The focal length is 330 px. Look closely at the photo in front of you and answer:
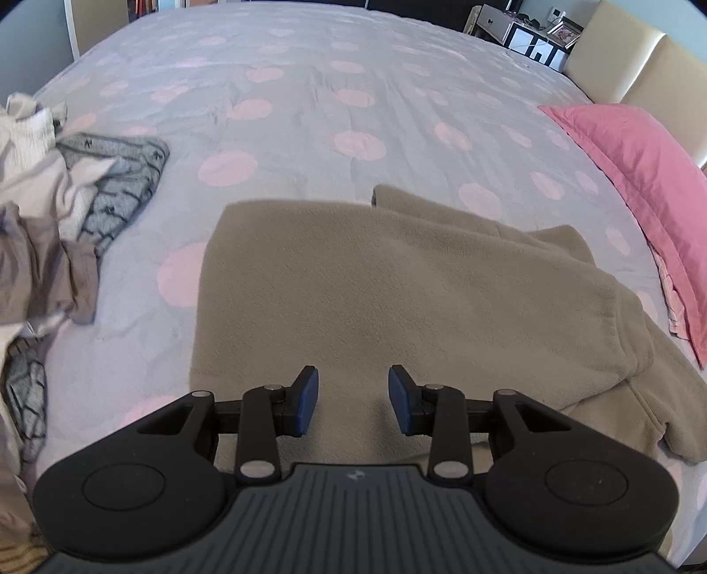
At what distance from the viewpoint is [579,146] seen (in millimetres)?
643

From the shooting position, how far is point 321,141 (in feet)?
1.358

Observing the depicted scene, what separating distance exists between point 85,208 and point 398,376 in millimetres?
361

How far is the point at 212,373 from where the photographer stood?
21.1 cm

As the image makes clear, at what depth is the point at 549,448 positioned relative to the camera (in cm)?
6.0

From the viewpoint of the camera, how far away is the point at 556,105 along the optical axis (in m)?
0.759

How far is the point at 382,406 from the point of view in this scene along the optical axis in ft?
0.647

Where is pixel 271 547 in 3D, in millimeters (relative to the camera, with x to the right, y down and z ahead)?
(-13, 40, 41)

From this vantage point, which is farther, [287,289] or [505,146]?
[505,146]

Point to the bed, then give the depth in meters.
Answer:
[309,110], 0.452 meters

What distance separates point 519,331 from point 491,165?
0.337 m

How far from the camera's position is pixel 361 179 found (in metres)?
0.388

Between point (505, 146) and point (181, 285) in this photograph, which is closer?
point (181, 285)

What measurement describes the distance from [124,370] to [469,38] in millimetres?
1473

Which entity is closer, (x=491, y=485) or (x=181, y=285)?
(x=491, y=485)

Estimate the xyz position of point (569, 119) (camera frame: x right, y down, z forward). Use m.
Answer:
(0.578, -0.482, 0.658)

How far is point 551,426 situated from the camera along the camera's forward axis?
0.074 m

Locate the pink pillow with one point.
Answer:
(636, 176)

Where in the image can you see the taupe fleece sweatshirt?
(376,291)

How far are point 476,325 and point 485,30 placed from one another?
6.192ft
